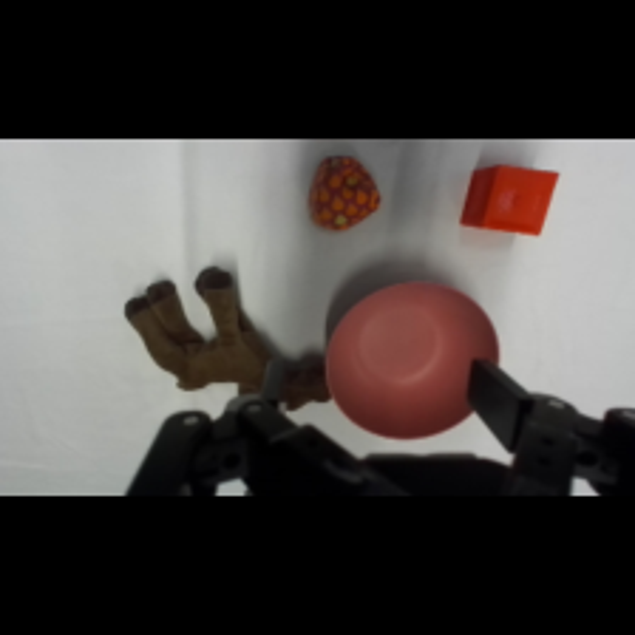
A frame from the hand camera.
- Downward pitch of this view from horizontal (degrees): 74
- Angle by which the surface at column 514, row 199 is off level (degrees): 2
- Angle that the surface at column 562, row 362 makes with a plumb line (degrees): 90
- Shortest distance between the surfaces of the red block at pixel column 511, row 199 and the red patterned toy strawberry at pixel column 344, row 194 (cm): 9.5
